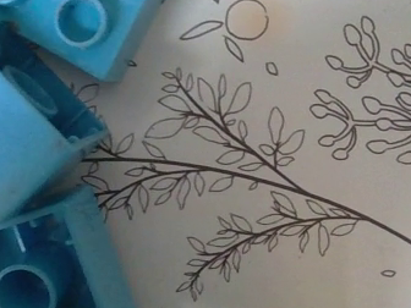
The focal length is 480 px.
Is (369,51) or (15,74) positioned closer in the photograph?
(15,74)

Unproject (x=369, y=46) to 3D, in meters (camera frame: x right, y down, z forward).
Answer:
(0.034, -0.023, 0.105)

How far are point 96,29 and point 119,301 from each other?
0.057m

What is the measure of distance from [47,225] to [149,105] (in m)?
0.034

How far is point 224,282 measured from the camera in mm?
112

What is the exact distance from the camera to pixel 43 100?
84 mm

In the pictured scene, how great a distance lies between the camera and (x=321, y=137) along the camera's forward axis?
108 millimetres

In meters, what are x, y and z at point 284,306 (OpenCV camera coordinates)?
(0.018, 0.035, 0.113)

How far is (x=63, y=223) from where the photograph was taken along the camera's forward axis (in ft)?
0.307

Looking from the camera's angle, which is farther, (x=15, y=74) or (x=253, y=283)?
(x=253, y=283)

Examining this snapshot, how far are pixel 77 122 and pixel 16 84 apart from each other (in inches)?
0.71

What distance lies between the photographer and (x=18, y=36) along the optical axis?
0.308ft

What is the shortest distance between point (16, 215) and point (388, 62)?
0.269 ft

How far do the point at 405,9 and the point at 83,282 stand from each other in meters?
0.089

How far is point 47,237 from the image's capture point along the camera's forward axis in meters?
0.097

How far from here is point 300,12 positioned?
0.342ft

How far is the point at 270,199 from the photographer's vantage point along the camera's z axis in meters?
0.110

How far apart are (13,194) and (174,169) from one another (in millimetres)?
40

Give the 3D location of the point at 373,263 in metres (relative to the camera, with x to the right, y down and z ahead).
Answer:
(0.038, 0.025, 0.112)

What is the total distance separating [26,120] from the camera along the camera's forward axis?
2.97 inches
